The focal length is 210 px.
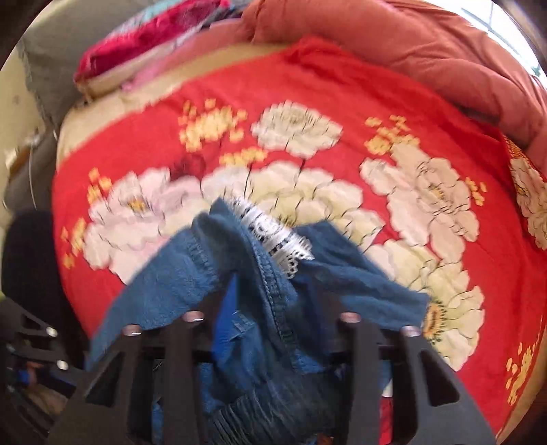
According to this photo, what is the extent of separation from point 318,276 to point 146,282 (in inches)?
4.07

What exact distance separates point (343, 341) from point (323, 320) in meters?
0.014

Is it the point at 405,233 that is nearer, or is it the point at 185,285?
the point at 185,285

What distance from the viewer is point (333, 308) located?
0.084m

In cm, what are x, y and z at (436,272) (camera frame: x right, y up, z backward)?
(15.3, -4.4, -14.7)

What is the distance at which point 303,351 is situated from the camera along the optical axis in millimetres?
93

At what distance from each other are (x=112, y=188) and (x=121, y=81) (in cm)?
52.4

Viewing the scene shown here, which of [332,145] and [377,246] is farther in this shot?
[332,145]

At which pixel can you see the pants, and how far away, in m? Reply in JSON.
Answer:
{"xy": [267, 297], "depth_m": 0.102}

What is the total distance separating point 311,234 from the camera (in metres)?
0.150

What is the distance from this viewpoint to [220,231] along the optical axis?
4.76 inches

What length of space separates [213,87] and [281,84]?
0.122m

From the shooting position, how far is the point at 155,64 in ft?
1.471

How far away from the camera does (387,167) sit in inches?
8.26

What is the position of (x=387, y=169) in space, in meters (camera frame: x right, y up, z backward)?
(0.133, 0.063, -0.208)

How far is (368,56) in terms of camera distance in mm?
313

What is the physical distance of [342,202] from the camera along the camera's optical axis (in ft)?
0.617

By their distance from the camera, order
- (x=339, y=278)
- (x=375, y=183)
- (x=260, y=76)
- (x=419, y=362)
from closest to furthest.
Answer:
1. (x=419, y=362)
2. (x=339, y=278)
3. (x=375, y=183)
4. (x=260, y=76)
